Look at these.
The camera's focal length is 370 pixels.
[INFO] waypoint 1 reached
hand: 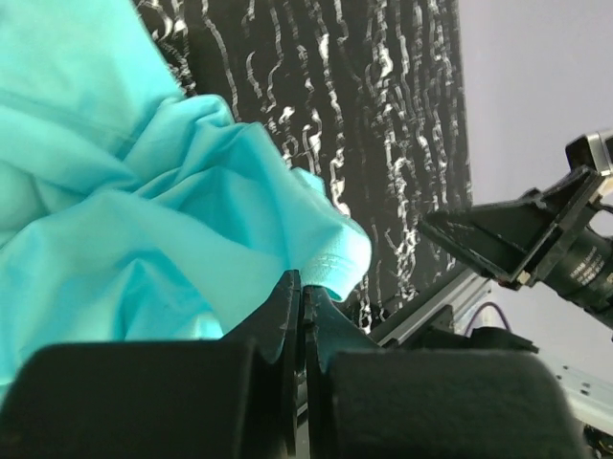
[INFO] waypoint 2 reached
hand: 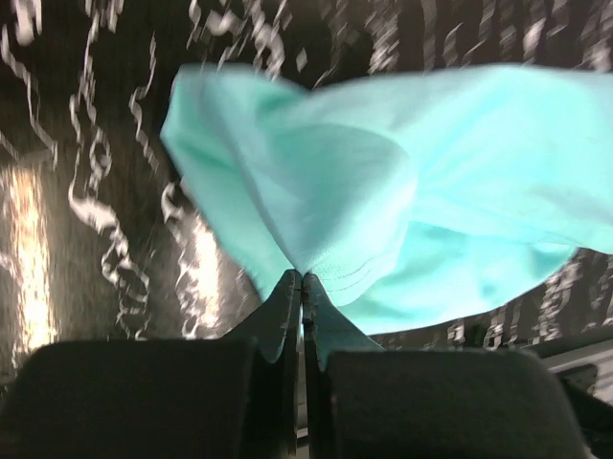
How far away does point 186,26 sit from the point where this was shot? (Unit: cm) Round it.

24 cm or so.

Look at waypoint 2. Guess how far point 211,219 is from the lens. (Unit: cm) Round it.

About 26 cm.

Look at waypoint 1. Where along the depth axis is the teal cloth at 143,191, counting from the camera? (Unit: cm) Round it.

Depth: 26 cm.

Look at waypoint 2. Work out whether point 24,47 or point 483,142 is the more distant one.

Point 483,142 is further.

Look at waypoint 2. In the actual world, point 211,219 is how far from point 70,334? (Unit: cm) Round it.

The distance is about 12 cm.

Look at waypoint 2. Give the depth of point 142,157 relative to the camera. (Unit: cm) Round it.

It's about 24 cm away.

